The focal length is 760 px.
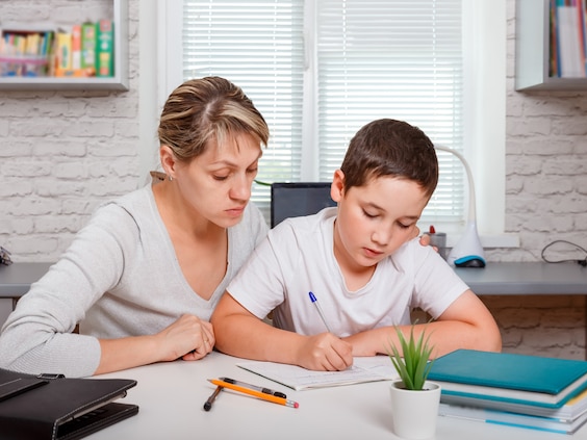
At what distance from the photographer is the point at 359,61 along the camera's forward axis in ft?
10.9

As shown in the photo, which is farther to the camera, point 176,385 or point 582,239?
point 582,239

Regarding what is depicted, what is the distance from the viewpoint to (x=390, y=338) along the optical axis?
1.42 m

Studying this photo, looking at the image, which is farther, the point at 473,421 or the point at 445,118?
the point at 445,118

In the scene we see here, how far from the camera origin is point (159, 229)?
5.38ft

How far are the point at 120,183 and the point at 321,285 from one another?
1.77 metres

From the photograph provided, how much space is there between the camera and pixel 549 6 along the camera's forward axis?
2912 mm

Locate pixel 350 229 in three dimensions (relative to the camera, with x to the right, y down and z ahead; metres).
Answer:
(0.11, 0.02, 1.48)

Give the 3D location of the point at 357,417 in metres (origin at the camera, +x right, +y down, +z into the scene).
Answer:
(0.09, 0.28, 1.05)

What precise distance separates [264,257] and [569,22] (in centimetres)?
195

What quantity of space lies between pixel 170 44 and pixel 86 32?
418mm

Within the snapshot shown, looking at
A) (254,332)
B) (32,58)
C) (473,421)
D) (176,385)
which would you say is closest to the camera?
(473,421)

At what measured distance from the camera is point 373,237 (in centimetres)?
143

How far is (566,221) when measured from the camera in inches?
129

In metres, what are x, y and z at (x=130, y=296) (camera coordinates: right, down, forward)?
(-0.35, 0.17, 1.63)

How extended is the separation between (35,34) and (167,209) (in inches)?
63.9

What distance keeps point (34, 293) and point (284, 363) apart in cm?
47

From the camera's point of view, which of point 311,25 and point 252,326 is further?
point 311,25

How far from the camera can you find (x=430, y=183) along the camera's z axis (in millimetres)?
1463

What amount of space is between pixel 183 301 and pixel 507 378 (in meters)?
0.81

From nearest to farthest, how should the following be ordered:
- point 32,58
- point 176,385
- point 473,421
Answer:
point 473,421, point 176,385, point 32,58

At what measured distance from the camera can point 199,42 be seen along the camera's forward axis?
329 centimetres

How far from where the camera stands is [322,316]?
1.61 metres
